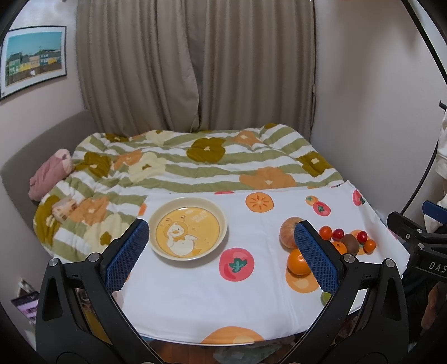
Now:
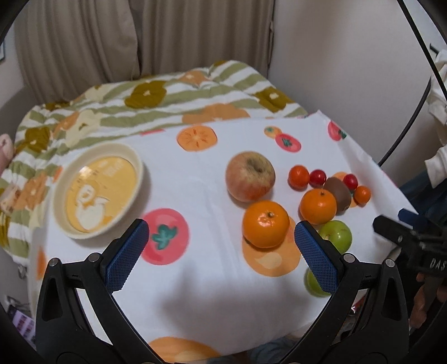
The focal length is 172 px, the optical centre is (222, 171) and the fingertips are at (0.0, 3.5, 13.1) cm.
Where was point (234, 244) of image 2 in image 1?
[281, 273]
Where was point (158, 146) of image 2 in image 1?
[232, 205]
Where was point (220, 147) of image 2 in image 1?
[276, 211]
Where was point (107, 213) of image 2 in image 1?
[196, 247]
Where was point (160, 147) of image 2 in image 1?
[234, 206]
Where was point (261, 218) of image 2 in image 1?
[299, 256]
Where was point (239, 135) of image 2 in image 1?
[288, 202]
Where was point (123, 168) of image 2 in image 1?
[208, 218]
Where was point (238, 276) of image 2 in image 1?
[282, 291]
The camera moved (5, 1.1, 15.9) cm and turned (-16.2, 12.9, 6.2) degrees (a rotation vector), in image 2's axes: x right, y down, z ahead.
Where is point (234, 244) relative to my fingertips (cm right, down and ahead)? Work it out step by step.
Match in image 1: (281, 273)
Lens distortion: too large to triangulate
Depth ≈ 21.2 cm
Right of the camera ≈ 1.6 cm
Down from the camera ≈ 9.6 cm
From the fingertips = (right, down, depth) - fingertips = (1.6, 9.6, 21.2) - (0.0, 3.5, 13.1) = (1.6, 6.1, 8.1) cm
Between the fingers? no
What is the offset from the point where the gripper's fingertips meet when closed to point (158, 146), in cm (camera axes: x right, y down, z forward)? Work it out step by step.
Match in image 1: (232, 205)
Lens distortion: too large to triangulate
Depth ≈ 32.9 cm
Right of the camera ≈ -12.9 cm
Down from the camera ≈ -5.1 cm
From the fingertips = (right, down, depth) - fingertips = (-12.9, -5.1, 32.9) - (0.0, 3.5, 13.1) = (-12.9, -8.6, 19.8) cm
Between the fingers? no
